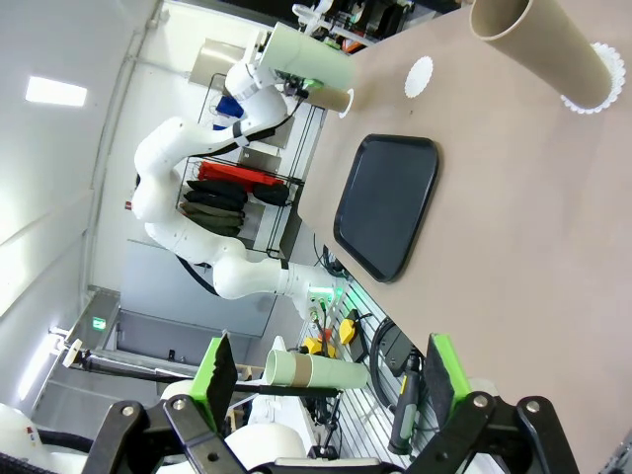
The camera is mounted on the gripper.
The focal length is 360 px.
- Checking: how far is the bare coaster at (420, 75) from my camera right now (centimeters)? Number only.
= 65
- Checking: how far is pixel (616, 167) from my camera right now (centimeters)? Number only.
= 26
- Checking: how far is pixel (448, 377) from my camera right now (centimeters)? Number only.
= 11
- Checking: how far is pixel (512, 177) from my camera right now (centimeters)? Number only.
= 40
- Checking: how far is pixel (555, 325) from my camera right now (centimeters)? Number only.
= 30
- Checking: how far is pixel (52, 90) from my camera right now (centimeters)? Number only.
= 215
